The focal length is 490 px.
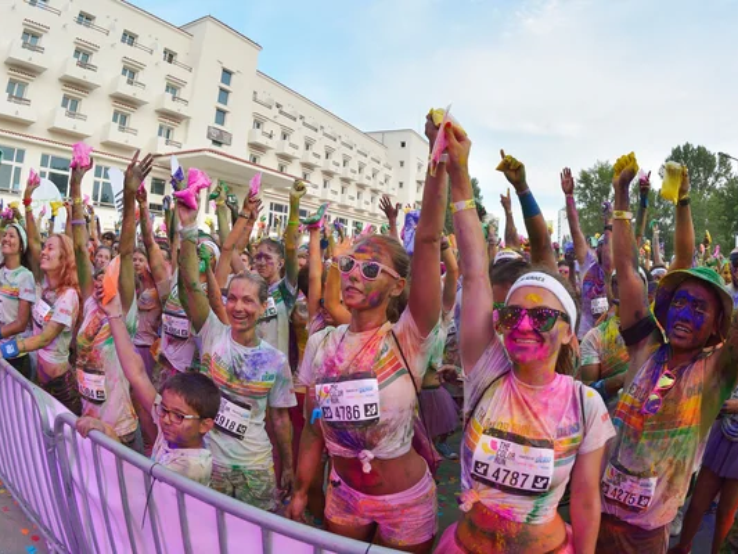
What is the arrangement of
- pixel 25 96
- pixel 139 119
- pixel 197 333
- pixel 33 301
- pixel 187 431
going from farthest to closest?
1. pixel 139 119
2. pixel 25 96
3. pixel 33 301
4. pixel 197 333
5. pixel 187 431

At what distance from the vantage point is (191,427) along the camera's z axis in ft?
7.03

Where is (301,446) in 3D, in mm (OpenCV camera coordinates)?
(-312, 785, 2258)

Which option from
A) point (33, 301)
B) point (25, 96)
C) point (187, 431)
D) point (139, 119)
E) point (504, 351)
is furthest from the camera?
point (139, 119)

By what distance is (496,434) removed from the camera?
1.56 metres

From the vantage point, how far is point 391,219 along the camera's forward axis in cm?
414

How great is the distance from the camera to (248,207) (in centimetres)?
347

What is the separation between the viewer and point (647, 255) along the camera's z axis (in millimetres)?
8937

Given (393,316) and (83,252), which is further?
(83,252)

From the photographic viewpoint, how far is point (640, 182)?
2633 mm

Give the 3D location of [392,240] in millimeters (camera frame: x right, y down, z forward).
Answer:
(104, -159, 2109)

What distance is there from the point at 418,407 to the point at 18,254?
13.4 ft

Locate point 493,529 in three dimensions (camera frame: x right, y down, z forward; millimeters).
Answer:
(394, 797, 1522)

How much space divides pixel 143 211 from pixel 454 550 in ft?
12.4

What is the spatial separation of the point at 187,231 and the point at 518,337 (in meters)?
1.98

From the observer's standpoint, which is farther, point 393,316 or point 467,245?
point 393,316

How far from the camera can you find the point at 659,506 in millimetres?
1883

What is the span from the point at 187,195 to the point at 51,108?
3037cm

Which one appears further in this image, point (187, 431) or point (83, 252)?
point (83, 252)

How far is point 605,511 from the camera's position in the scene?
199 cm

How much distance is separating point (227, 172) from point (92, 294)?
2932 cm

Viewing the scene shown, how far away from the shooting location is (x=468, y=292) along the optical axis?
5.62ft

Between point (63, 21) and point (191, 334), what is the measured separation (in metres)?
32.3
